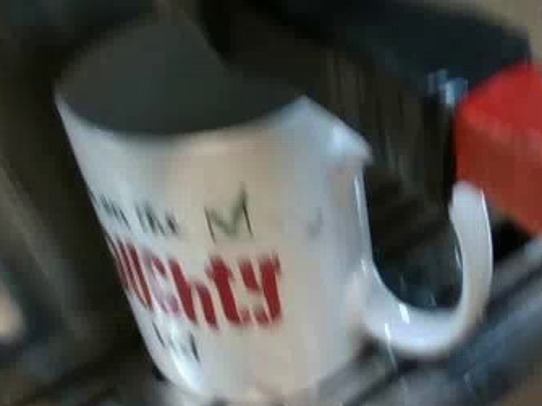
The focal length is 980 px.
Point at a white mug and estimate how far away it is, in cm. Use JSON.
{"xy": [227, 185], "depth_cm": 26.2}
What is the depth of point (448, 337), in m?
0.31
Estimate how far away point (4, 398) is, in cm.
32.8
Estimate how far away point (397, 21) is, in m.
0.17
